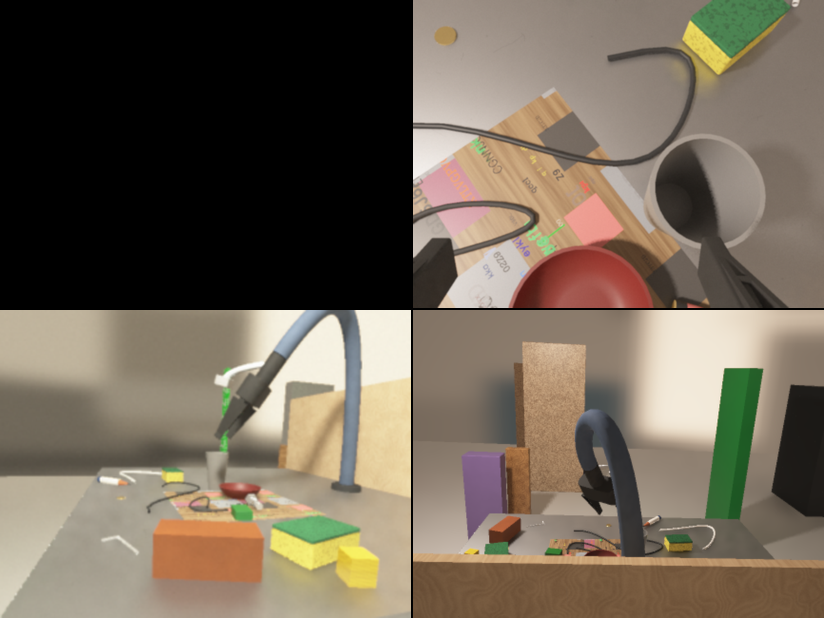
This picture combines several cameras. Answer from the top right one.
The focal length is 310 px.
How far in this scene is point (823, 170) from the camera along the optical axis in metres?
0.305

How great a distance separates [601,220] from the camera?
0.283 meters

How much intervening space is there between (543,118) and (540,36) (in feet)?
0.305

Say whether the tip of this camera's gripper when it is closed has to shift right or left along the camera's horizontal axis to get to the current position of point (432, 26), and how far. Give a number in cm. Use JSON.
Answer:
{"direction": "left", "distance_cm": 18.0}

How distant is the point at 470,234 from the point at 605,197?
0.125 metres

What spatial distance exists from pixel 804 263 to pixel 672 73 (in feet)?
0.722

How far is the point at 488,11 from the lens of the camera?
1.091ft

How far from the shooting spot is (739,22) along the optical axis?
29.9 centimetres

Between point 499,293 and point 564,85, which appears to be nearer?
point 499,293

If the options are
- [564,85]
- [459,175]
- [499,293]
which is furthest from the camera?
[564,85]

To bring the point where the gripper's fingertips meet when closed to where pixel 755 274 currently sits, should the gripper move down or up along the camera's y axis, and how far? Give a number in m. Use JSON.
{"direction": "down", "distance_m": 0.066}

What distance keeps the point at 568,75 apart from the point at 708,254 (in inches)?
9.80

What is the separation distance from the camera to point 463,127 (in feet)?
0.961

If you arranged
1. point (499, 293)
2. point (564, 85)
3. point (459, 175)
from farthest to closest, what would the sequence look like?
point (564, 85), point (459, 175), point (499, 293)

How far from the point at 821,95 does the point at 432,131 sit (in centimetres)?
39.4

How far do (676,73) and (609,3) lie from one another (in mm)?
109

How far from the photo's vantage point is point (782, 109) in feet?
1.049

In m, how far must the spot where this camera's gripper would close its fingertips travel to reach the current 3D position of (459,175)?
0.210

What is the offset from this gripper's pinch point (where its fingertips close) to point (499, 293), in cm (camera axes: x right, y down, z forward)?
(-8.6, 7.7, 13.9)

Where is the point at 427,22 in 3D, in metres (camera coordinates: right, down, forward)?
(-0.201, -0.139, 0.326)

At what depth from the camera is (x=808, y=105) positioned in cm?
32.2

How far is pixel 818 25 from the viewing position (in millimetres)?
348

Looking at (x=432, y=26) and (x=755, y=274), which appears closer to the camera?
(x=755, y=274)

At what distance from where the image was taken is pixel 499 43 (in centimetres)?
32.4

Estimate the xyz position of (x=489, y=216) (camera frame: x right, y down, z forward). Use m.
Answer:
(-0.116, 0.056, 0.279)

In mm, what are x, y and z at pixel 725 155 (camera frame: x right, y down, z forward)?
(69, 1, 201)

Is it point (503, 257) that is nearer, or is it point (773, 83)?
point (503, 257)
